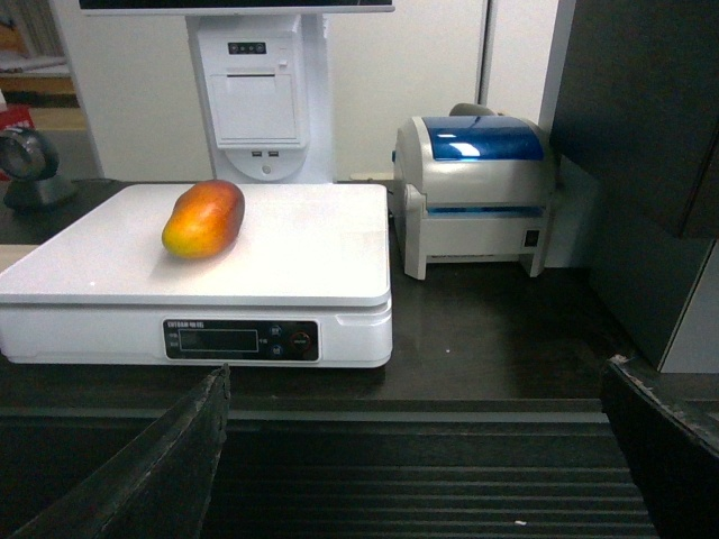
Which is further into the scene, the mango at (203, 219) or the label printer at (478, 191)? The label printer
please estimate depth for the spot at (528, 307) 51.4 cm
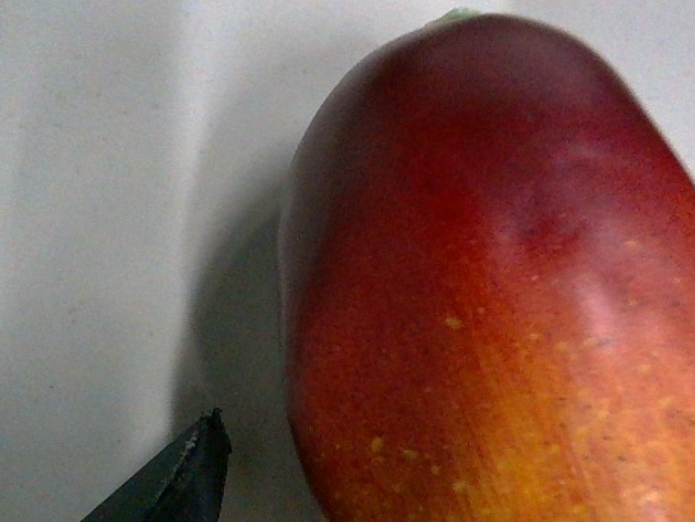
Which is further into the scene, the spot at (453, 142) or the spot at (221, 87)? The spot at (221, 87)
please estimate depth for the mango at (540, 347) 5.7 cm
